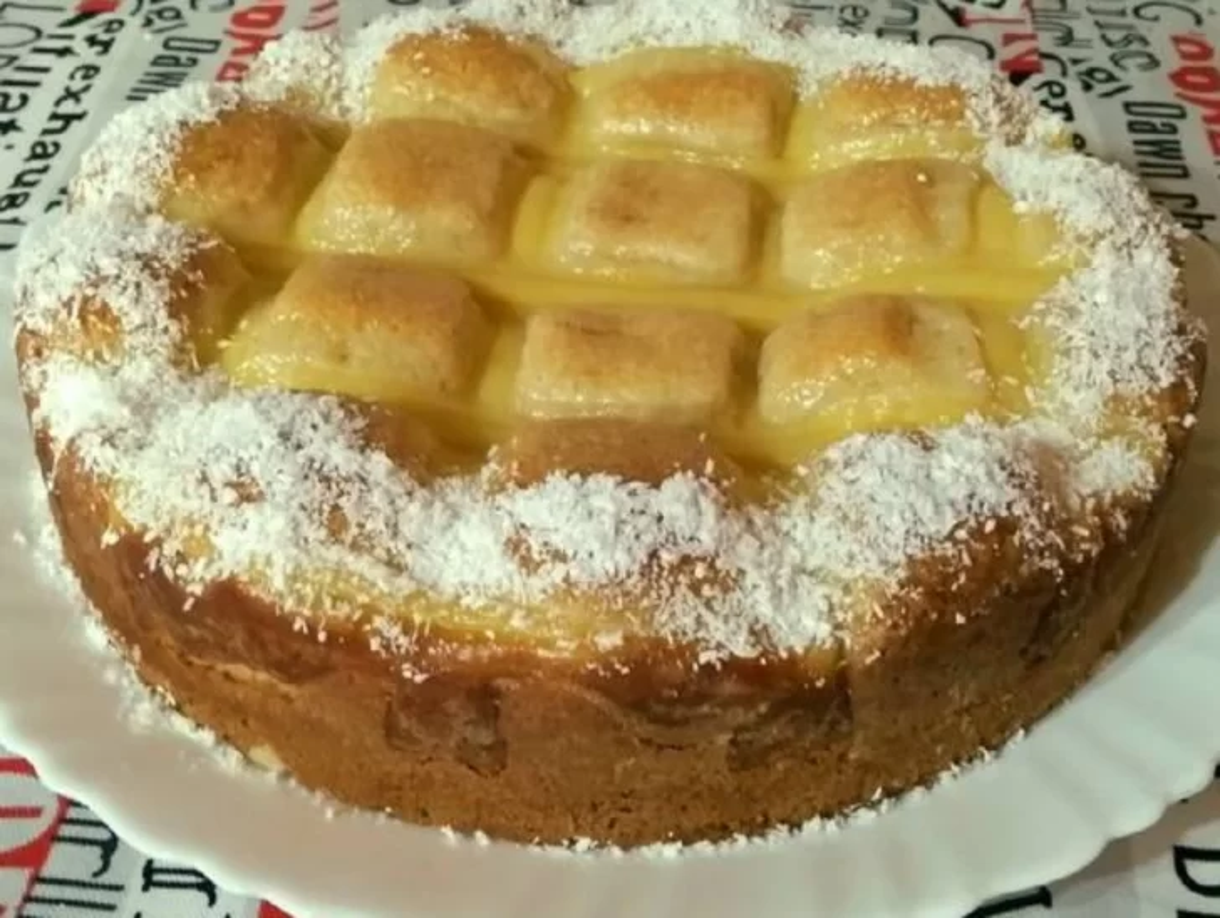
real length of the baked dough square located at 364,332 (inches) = 2.1
